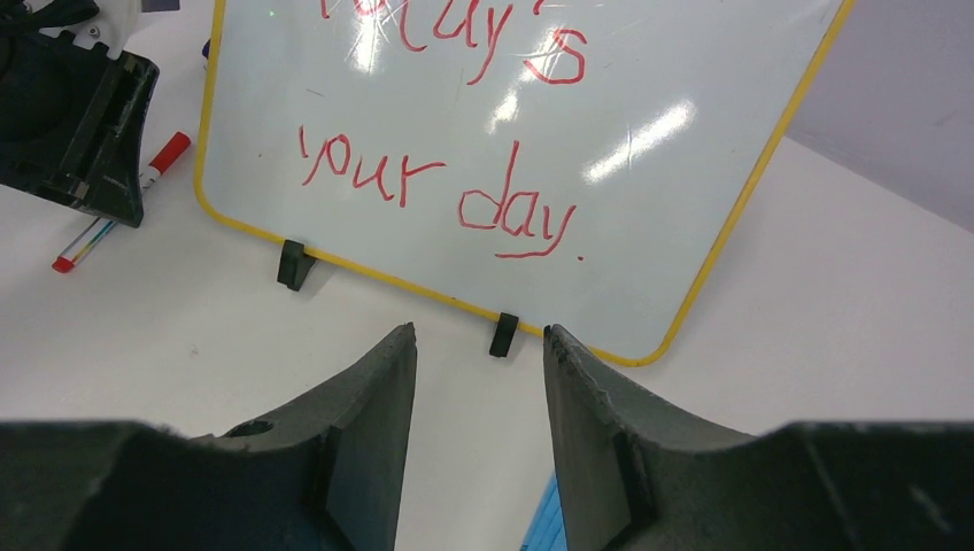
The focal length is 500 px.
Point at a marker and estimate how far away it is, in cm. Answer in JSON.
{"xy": [72, 255], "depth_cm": 33.7}
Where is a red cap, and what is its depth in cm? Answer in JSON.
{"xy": [177, 146], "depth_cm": 39.7}
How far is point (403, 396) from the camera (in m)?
0.12
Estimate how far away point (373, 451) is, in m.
0.09
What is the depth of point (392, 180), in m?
0.32
